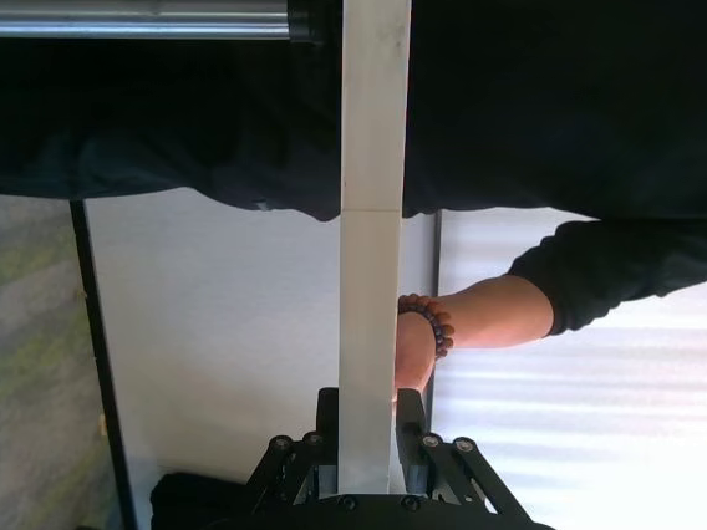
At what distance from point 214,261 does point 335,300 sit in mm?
350

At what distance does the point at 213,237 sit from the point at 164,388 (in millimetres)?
513

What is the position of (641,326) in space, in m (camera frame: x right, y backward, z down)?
(0.744, -1.283, 0.159)

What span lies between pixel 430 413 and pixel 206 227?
82.1 cm

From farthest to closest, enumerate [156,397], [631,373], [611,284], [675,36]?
[156,397] > [631,373] > [611,284] > [675,36]

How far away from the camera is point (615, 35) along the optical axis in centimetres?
52.3

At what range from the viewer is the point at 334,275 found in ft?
4.40

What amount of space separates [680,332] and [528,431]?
468 millimetres

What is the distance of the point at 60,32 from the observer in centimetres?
29.2

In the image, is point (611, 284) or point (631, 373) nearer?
point (611, 284)

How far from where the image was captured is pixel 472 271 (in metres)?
1.27

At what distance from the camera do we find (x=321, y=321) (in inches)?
54.21

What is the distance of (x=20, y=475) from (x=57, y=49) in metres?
1.04

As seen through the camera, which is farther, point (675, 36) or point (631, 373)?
point (631, 373)

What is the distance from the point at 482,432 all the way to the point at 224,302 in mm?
820

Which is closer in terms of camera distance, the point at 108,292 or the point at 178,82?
the point at 178,82

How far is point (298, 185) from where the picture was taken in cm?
63.8

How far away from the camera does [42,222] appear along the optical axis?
1.22m

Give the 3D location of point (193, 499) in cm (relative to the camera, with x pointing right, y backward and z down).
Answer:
(-48.5, -145.7, 71.2)

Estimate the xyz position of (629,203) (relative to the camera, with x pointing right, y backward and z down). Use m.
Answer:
(0.323, -0.583, -0.072)

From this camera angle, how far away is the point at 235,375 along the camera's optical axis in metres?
1.44

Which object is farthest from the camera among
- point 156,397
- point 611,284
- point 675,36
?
point 156,397

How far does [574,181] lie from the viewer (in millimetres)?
593
